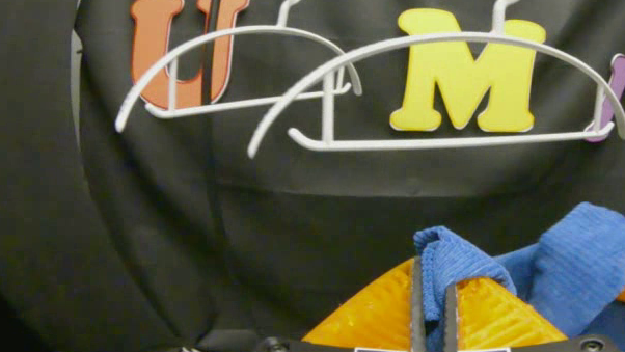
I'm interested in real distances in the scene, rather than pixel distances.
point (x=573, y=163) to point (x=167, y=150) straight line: 96.3 cm.
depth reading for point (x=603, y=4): 46.3 cm.
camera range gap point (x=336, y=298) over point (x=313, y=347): 73.3 cm.
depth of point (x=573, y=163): 60.9 cm.
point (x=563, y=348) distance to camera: 5.7 cm.
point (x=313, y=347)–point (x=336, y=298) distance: 79.5 cm.
